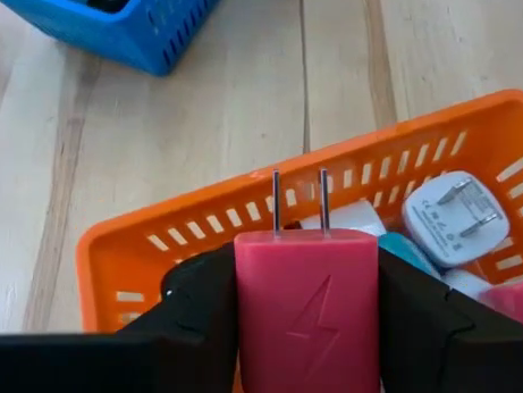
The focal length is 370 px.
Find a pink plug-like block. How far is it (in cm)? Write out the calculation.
Location: (306, 269)
Edges: (239, 312), (378, 310)
Span in the image = √((378 − 239)² + (312 − 310)²) = 139 px
Physical span ≈ 3.0 cm
Depth = focal length × physical span / span in the image = 370 × 3.0 / 139 = 8.0 cm
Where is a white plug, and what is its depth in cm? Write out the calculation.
Location: (455, 217)
Edges: (425, 183), (483, 253)
Span in the image = √((483 − 425)² + (253 − 183)²) = 91 px
Physical span ≈ 3.0 cm
Depth = focal length × physical span / span in the image = 370 × 3.0 / 91 = 12.2 cm
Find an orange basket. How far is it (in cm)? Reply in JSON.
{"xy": [496, 138], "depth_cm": 12.6}
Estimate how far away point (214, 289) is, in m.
0.07
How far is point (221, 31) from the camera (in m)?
0.21
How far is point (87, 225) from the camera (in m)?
0.18
